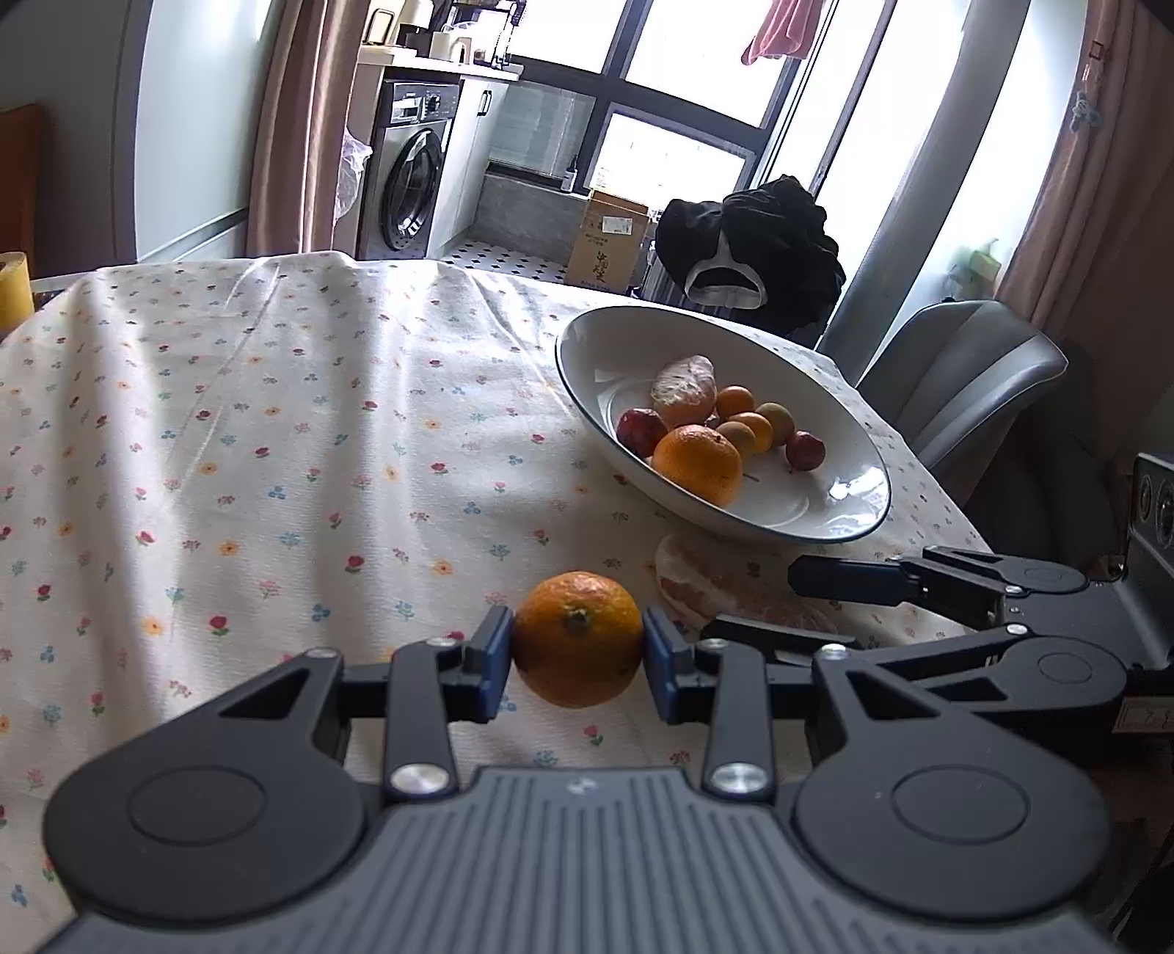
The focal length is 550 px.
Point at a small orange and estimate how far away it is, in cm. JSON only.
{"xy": [577, 641], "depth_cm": 12.7}
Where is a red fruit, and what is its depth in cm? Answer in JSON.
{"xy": [642, 428], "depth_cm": 25.9}
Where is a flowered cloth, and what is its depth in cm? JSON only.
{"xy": [250, 465], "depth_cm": 20.1}
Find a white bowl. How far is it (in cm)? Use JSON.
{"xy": [609, 352], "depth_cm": 31.6}
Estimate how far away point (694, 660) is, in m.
0.10
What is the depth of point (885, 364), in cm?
110.7
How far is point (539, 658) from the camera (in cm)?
12.9
